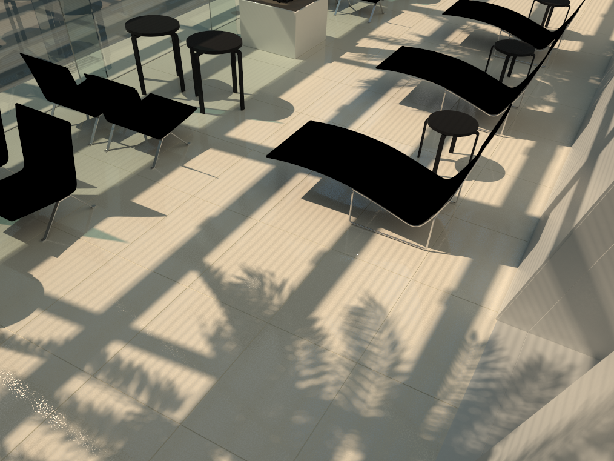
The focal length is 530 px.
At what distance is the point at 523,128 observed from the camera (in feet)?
23.6

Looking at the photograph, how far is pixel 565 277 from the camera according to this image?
12.8 ft

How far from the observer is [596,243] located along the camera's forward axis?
12.1ft

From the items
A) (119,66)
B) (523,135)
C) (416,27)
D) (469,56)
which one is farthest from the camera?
(416,27)

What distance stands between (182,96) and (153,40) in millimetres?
1380

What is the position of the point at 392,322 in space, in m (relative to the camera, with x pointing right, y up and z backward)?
(0.72, -0.76, -4.35)

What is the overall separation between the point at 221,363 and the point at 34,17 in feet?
16.4

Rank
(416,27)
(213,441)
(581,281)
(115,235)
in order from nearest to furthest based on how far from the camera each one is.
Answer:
(213,441) < (581,281) < (115,235) < (416,27)

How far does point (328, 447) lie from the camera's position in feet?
11.1

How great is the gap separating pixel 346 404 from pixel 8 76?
5.53 meters

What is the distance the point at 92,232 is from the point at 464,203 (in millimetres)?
3800

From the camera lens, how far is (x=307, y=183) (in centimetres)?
597

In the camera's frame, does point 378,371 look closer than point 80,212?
Yes

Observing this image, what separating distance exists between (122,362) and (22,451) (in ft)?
2.95

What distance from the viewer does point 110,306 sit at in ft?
14.4

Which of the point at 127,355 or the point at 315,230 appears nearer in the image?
the point at 127,355

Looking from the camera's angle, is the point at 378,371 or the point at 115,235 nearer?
the point at 378,371

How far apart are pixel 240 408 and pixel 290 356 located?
60 cm

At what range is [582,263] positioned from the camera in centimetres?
379

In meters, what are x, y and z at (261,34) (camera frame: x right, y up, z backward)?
(-0.70, 2.96, -8.81)

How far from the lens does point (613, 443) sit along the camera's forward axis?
4.53 feet

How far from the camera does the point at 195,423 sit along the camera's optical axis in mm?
3502

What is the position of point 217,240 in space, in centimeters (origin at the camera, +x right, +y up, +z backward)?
(-86, -10, -512)
